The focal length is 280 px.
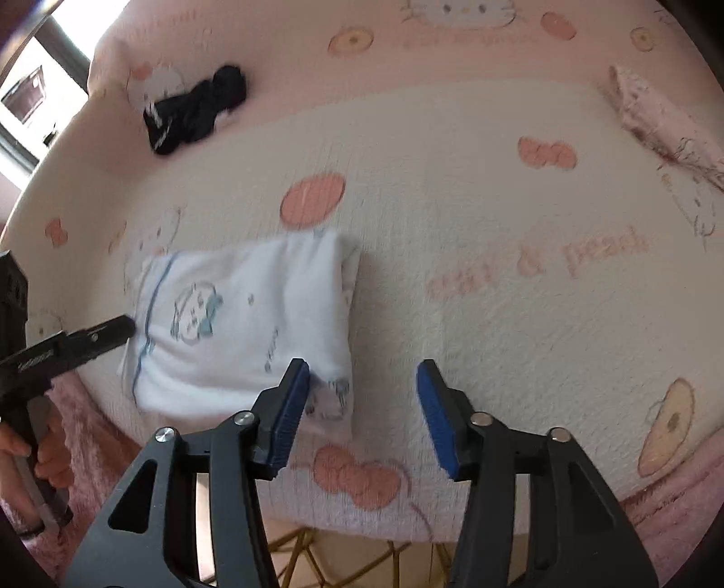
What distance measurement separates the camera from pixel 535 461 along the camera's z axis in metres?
0.064

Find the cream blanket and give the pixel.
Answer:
(497,294)

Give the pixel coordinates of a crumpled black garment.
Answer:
(195, 113)

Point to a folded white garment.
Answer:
(235, 326)
